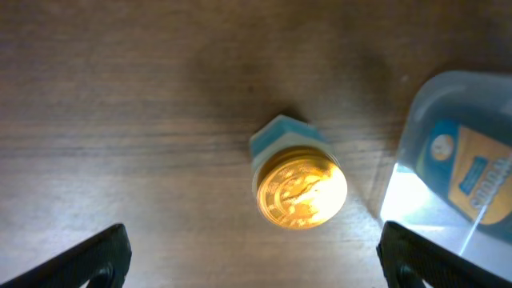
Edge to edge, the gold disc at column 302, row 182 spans 3.9 centimetres.
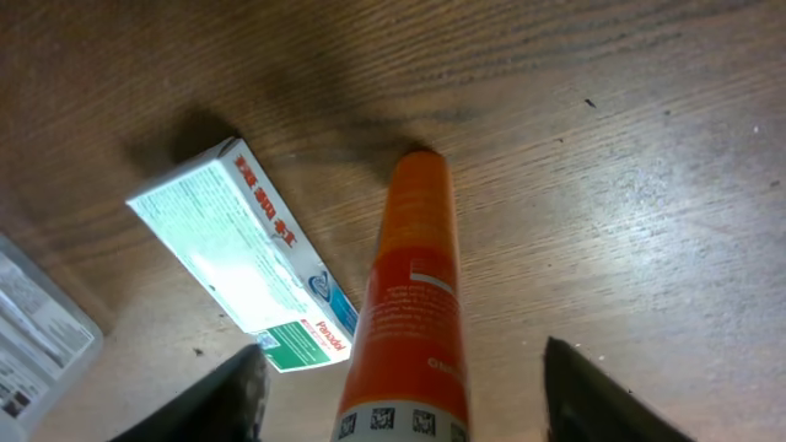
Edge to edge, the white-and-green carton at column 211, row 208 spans 5.3 centimetres.
